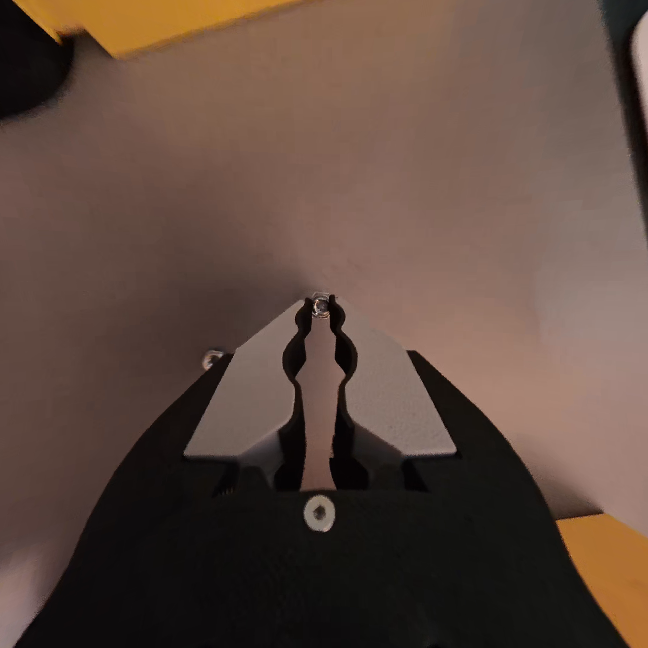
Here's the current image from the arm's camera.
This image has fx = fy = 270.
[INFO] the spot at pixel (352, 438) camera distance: 71mm
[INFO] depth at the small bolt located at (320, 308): 169mm
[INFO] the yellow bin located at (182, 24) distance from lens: 180mm
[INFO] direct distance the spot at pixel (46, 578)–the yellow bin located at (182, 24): 421mm
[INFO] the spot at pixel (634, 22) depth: 192mm
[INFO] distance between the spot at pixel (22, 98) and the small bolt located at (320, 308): 250mm
